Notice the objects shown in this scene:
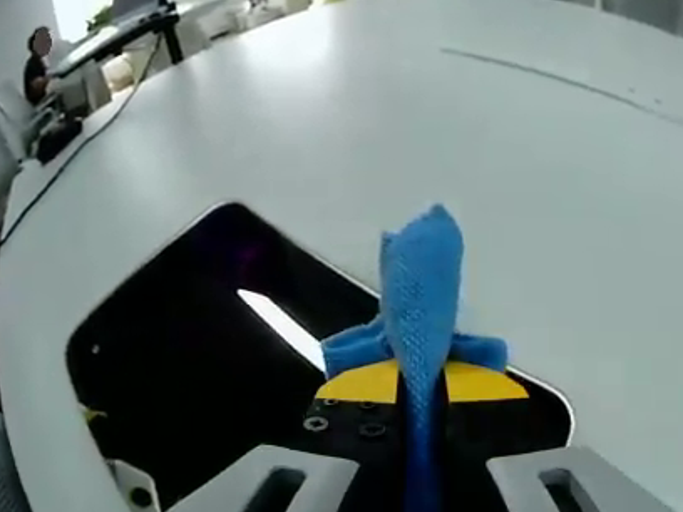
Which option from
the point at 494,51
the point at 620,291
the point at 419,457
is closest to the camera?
the point at 419,457

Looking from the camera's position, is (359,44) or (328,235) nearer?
(328,235)

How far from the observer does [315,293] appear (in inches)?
6.66

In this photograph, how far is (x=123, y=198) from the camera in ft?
0.886

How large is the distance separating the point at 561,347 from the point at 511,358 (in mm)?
24

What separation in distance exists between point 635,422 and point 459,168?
0.600 ft

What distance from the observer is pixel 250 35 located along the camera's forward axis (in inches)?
23.51

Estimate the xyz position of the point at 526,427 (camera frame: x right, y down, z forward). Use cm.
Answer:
(4.0, 4.1, 6.6)

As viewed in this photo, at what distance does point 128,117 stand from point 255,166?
0.313 meters

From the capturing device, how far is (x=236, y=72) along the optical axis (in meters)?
0.429

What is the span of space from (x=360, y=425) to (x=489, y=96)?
30.1 centimetres

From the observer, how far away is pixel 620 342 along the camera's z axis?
0.120m

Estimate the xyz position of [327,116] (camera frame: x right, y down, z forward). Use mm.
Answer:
(-15, -121, 292)

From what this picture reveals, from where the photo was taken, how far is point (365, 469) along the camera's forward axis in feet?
0.205

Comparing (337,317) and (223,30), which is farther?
(223,30)

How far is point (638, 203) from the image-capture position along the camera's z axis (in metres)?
0.165

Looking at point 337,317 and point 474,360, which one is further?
point 337,317

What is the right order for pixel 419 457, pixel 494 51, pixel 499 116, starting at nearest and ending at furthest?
pixel 419 457 → pixel 499 116 → pixel 494 51

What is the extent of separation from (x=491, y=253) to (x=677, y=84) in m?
0.426

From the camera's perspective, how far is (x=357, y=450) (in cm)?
6.8

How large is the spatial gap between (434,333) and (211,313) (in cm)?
11.5

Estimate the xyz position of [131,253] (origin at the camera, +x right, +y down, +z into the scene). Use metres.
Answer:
(-0.150, 0.004, 0.220)

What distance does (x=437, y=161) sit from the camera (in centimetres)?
22.5
